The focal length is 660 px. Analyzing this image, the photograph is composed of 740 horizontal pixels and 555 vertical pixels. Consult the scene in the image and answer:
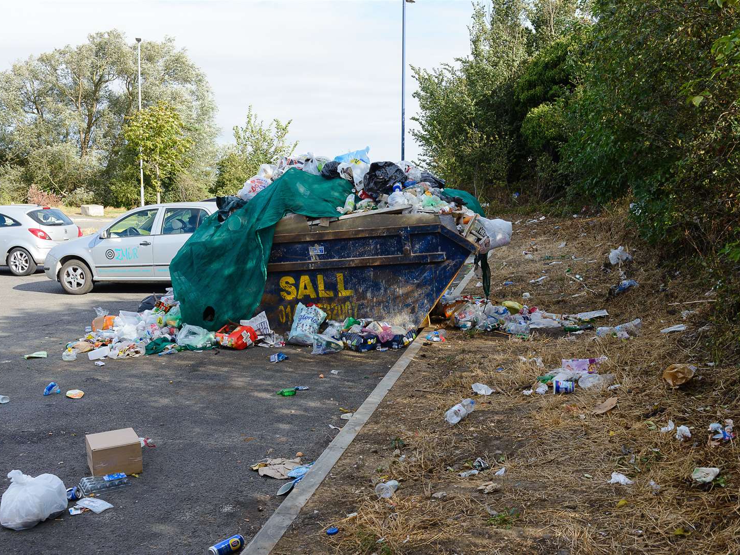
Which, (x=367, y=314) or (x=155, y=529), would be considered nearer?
(x=155, y=529)

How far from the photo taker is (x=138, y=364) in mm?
7734

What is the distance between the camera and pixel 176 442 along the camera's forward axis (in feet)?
17.2

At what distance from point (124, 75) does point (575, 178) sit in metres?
37.6

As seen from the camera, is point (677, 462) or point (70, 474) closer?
point (677, 462)

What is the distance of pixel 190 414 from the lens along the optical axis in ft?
19.3

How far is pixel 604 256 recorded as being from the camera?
1193 centimetres

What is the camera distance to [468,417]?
5298 millimetres

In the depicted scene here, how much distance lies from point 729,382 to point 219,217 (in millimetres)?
6683

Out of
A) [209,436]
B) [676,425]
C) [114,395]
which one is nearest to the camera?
[676,425]

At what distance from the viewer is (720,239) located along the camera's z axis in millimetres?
5512

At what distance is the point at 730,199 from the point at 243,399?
14.6 feet

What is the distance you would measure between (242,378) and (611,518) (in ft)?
14.5

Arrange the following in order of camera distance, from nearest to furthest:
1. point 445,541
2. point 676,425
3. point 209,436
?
1. point 445,541
2. point 676,425
3. point 209,436

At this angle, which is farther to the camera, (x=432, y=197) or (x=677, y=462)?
(x=432, y=197)

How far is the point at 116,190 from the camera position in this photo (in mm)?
41570

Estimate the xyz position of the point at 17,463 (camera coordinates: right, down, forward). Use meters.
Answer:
(-2.56, 1.35, 4.81)

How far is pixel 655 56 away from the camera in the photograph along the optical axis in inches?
252

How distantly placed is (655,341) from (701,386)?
4.65 feet

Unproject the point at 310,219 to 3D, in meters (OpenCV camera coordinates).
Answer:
(-0.77, -0.75, 8.48)

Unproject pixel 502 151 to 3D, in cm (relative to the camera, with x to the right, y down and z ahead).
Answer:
(487, -461, 2427)

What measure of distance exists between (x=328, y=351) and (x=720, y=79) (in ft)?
16.6

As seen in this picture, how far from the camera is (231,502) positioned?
4.23 metres
